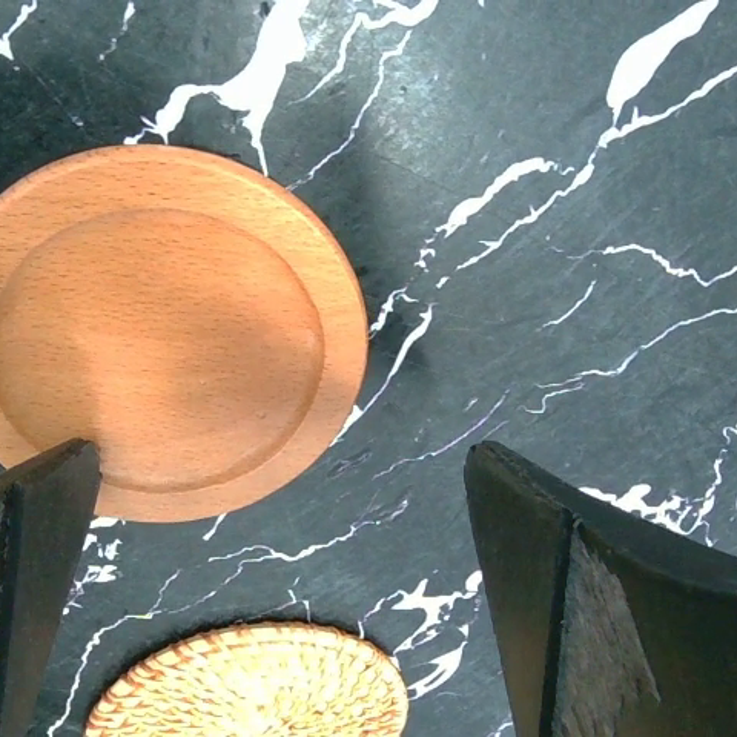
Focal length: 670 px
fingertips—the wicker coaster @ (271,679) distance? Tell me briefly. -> 9.7cm in a straight line.
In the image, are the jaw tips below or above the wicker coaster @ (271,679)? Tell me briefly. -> In the image, the jaw tips are above the wicker coaster @ (271,679).
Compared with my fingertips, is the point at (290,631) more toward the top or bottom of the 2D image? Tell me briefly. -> The point at (290,631) is nearer the bottom of the 2D image than the fingertips.
